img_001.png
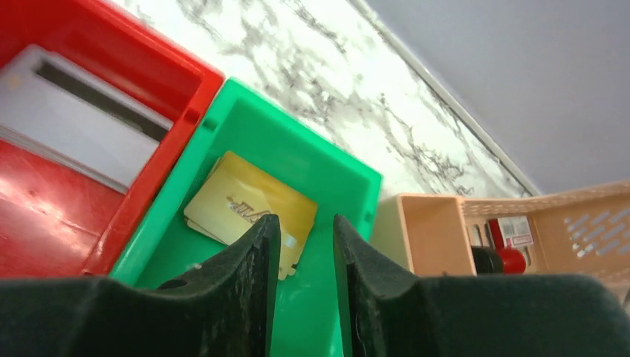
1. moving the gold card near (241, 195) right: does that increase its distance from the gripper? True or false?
False.
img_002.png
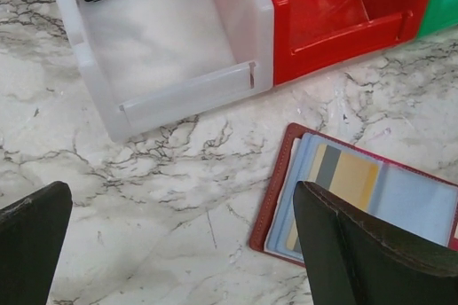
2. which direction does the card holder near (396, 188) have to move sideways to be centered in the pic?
Left.
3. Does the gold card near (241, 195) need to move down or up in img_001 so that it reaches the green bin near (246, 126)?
Up.
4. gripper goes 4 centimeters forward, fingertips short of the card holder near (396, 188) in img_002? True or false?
True.
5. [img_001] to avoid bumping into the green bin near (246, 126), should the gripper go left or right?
Right.
